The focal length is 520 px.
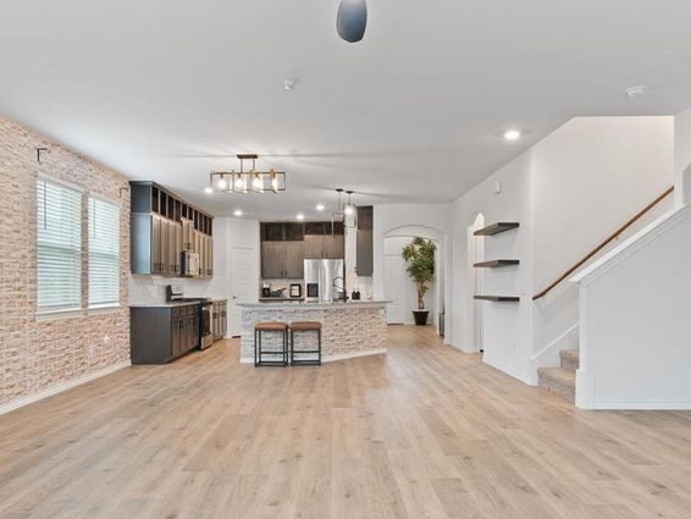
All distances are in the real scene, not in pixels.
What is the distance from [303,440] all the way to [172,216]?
610cm

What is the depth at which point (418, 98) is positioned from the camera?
448 centimetres

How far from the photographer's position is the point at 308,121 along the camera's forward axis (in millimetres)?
5037

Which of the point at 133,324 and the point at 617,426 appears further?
the point at 133,324

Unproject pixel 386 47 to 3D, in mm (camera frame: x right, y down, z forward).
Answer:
(260, -1378, 3540)

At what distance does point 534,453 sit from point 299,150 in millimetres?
4062

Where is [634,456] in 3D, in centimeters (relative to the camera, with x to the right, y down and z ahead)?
(191, 130, 348)

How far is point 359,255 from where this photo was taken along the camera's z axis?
1014 centimetres

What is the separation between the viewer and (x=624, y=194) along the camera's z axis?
20.0 ft

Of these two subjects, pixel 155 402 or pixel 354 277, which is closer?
pixel 155 402

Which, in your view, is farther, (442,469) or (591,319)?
(591,319)

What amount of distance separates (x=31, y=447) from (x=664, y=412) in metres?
5.22

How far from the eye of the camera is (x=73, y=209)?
6090 millimetres

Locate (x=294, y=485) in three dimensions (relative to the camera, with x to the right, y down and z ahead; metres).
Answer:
(-0.29, 1.28, 2.89)

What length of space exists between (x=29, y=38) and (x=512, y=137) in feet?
14.5

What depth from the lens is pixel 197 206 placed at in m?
10.2

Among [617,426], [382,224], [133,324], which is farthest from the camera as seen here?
[382,224]

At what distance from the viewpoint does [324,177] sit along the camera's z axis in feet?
24.8

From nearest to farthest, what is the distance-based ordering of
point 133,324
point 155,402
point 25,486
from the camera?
point 25,486 → point 155,402 → point 133,324

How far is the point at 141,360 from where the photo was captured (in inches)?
300

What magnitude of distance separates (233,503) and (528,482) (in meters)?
1.66

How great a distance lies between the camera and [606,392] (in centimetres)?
486

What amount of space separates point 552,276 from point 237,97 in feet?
13.2
